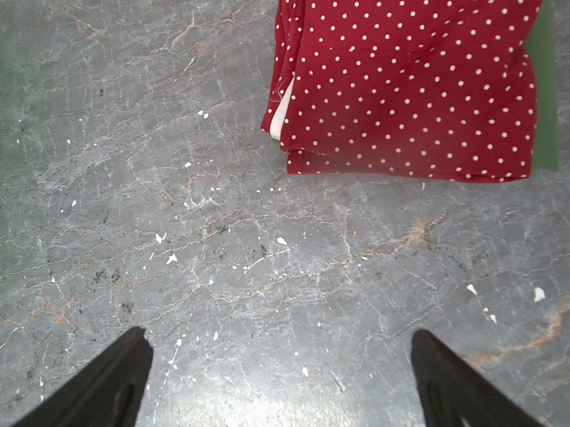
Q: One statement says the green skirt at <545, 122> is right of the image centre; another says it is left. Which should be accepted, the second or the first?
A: The first
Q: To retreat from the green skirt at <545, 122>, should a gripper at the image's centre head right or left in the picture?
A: Left
